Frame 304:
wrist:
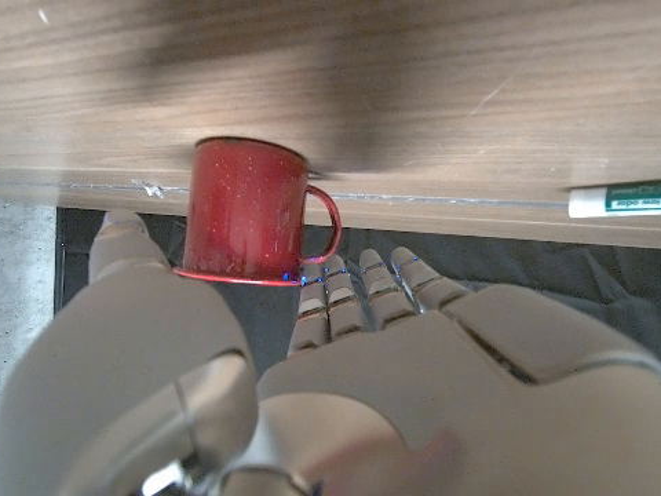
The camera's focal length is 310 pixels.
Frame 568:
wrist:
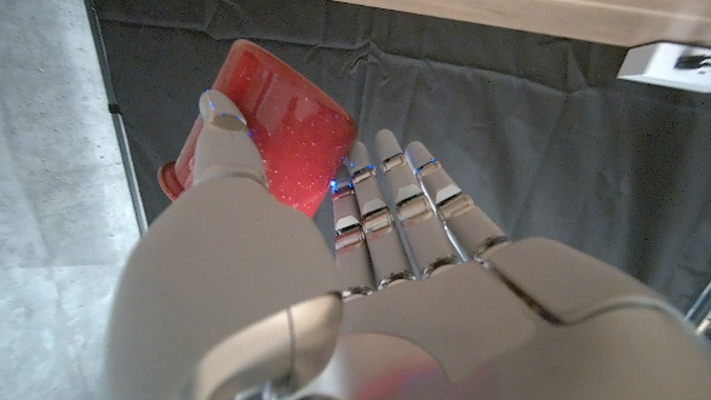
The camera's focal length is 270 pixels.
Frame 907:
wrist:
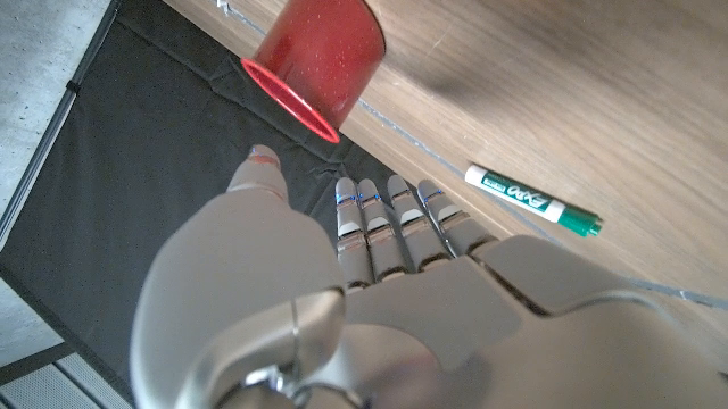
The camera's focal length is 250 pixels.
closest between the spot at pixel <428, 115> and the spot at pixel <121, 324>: The spot at pixel <428, 115>
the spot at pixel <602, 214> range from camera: 206 millimetres
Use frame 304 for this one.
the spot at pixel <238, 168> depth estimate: 172 millimetres
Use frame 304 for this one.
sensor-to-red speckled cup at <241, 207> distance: 171 millimetres
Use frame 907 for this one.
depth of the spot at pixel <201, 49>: 679 millimetres
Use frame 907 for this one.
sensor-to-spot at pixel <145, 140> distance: 689 millimetres
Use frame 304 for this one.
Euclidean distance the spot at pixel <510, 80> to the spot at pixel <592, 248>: 523 millimetres
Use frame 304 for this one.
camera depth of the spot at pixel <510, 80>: 112 millimetres
